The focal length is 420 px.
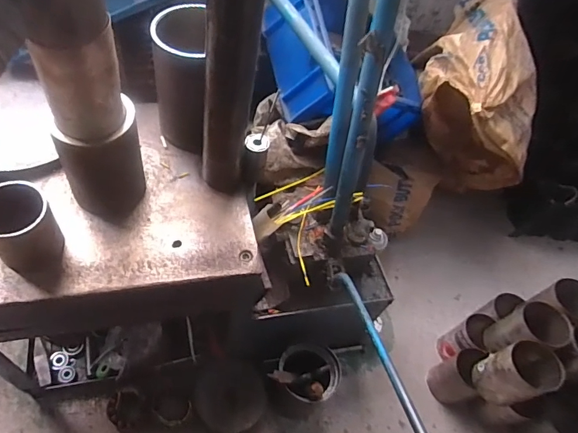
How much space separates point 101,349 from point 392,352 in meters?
0.670

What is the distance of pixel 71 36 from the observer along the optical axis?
40.3 centimetres

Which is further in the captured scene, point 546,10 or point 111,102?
point 546,10

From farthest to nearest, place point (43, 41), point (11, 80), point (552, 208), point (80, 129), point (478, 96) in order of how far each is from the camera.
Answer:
point (552, 208) > point (478, 96) > point (11, 80) > point (80, 129) > point (43, 41)

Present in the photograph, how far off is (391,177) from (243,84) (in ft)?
2.084

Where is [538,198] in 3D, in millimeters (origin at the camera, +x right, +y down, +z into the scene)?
(688, -46, 1314)

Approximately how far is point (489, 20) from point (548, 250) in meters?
0.667

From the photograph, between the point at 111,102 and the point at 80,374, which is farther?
the point at 80,374

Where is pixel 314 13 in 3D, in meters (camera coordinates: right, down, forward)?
(0.042, -0.387, 0.844)

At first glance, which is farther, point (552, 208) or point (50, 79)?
point (552, 208)

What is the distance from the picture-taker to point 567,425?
3.082 ft

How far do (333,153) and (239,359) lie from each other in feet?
1.601

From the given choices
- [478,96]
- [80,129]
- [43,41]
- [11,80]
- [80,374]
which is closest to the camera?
[43,41]

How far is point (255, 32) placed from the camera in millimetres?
498

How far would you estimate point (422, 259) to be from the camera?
4.051ft

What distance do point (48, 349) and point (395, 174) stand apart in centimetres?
91.6

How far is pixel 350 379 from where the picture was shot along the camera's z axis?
97.7cm

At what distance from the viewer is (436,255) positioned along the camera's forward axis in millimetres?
1244

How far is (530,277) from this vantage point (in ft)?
4.193

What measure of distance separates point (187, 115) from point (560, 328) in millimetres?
800

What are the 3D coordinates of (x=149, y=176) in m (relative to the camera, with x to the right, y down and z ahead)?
(-0.230, -0.065, 0.671)

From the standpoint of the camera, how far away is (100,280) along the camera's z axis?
55.2 centimetres

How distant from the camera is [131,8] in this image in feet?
2.285
